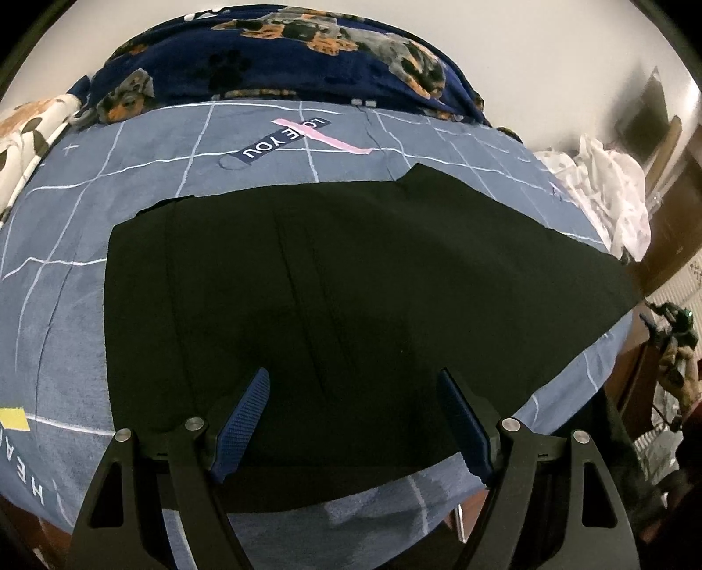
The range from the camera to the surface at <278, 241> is one hundred fifty-three millimetres.
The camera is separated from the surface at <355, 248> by one hundred seventy millimetres.
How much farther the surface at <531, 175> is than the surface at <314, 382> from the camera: three hundred forty millimetres.
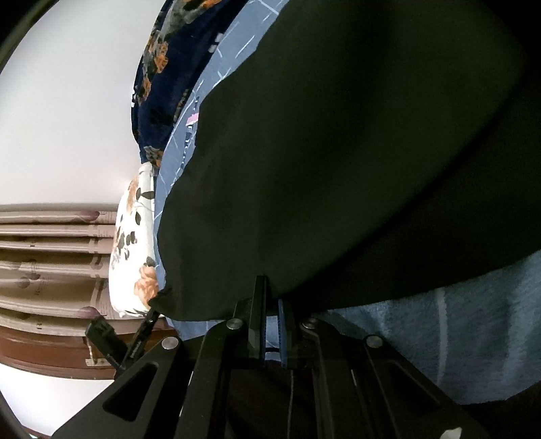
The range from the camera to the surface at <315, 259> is ninety-eight millimetres.
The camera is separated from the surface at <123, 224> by seven hundred thirty-six millimetres.
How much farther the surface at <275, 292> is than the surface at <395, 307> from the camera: forty-three millimetres.
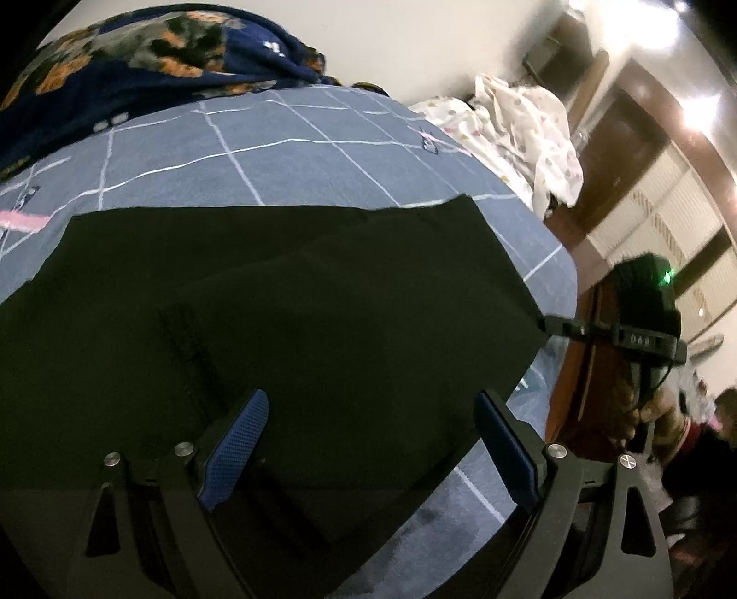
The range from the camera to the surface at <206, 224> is one hundred forty-four millimetres.
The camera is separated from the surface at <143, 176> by one hundred sixty millimetres.
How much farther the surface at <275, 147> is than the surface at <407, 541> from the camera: one hundred thirty-five millimetres.
